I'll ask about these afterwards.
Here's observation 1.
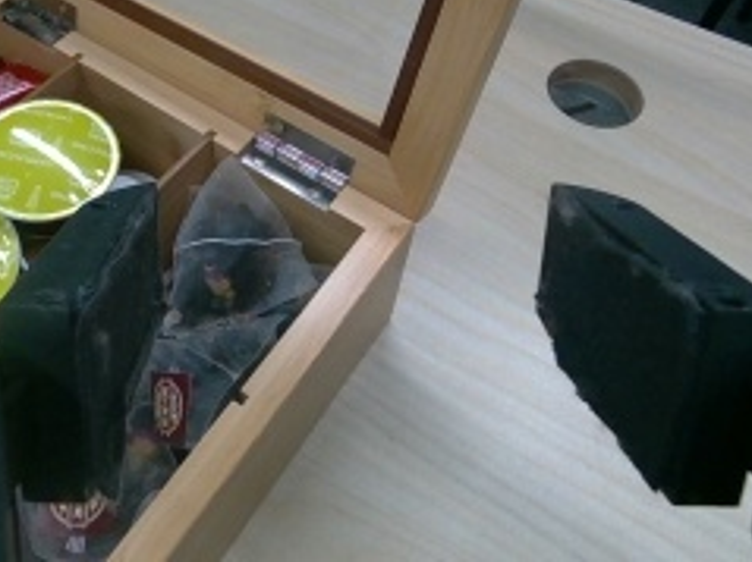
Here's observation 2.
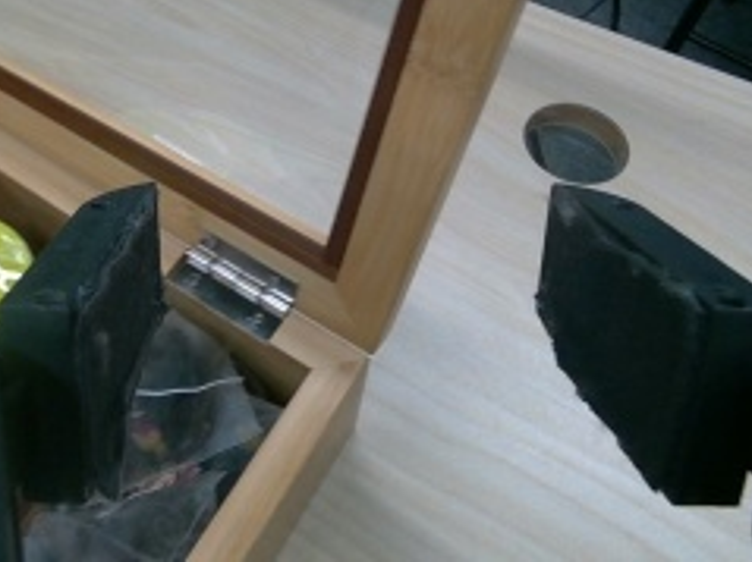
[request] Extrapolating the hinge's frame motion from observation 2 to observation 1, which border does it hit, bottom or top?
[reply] top
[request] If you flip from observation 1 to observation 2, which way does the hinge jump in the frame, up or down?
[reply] down
